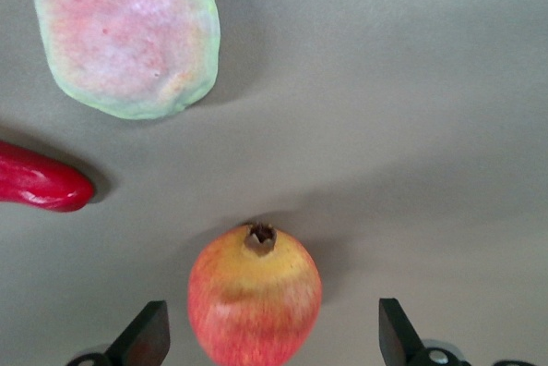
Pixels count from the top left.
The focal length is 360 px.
How far to the side of the end effector does the pepper lie? [centimetres] Digits only. Positive means left.
+13.0
I need the approach-axis distance from the fingertips to the pepper. [centimetres] Digits only.
3.4
how far up or down should you move the gripper, in its own frame, to line up on the pepper? [centimetres] Digits only. Use signs: + is up.
+5.3
